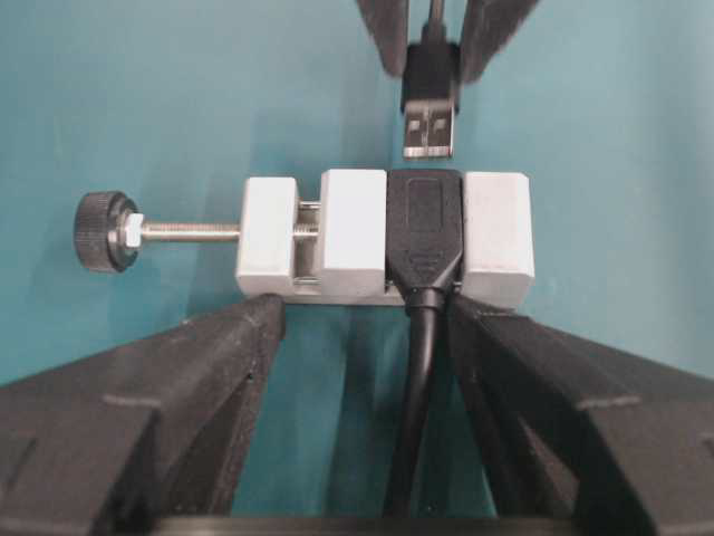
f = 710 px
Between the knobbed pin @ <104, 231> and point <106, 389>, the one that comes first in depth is point <106, 389>.
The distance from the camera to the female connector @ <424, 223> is 6 in.
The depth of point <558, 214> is 7 in.
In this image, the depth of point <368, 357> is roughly 6 in.
